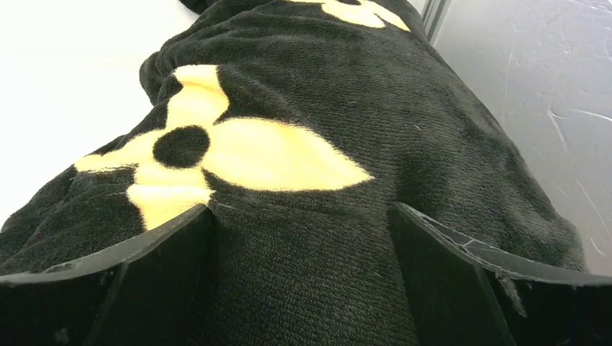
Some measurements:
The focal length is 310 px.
Let me know the depth of the point at [292, 328]. Measure in inches. Round it. Answer: 4 in
Estimate the camera's range to the point at [552, 92]. Measure in inches. Round it. Answer: 13 in
Between the point at [219, 327] and the point at [292, 328], what's the distance (inches)? Round it. Answer: 1 in
Is the camera closer to the point at [600, 127] than to the point at [447, 206]? Yes or no? Answer: no
What's the camera depth reading for the point at [462, 328] (inches)? Round it. Answer: 3 in
Estimate how far from the lens the point at [226, 29] is. Measure in inches. Round it. Answer: 9 in
If I'm looking through this camera, how far away is the point at [219, 327] (inches)? Round it. Answer: 4 in
